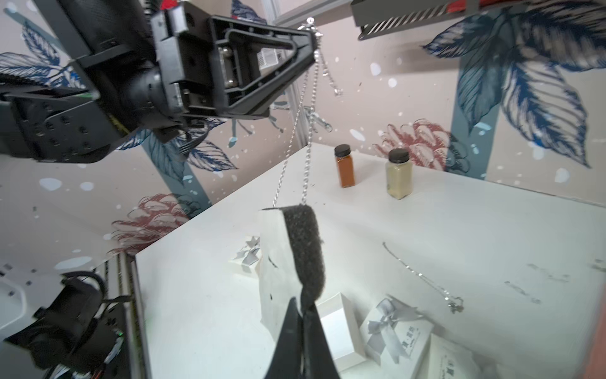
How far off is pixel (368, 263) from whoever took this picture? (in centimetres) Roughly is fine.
I'd say 40 centimetres.
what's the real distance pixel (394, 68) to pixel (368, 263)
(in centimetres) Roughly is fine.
About 47 centimetres.
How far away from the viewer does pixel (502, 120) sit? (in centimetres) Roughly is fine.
Roughly 45 centimetres from the viewpoint.
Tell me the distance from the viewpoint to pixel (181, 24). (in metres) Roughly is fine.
Close to 0.14 metres.
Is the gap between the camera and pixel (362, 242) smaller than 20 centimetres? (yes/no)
No.
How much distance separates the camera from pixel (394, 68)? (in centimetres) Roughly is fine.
Estimated at 56 centimetres.
